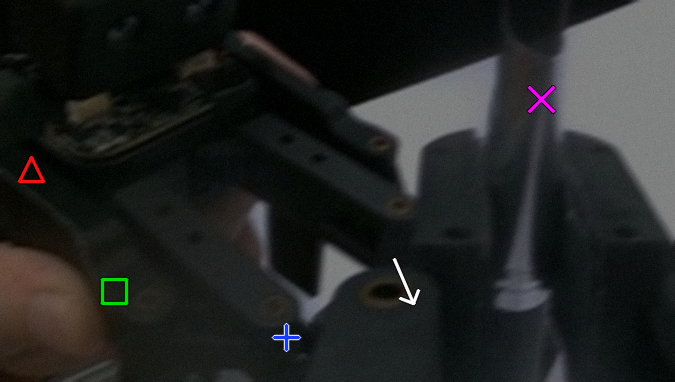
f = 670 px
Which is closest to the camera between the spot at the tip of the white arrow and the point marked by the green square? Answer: The spot at the tip of the white arrow, by the look of it.
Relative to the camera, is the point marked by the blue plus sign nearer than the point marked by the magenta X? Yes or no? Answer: No.
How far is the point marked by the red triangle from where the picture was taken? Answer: Estimated at 14.9 cm.
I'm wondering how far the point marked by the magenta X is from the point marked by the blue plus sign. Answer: Just about 7.0 cm.
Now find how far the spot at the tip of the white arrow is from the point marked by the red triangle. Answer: About 10.7 cm apart.
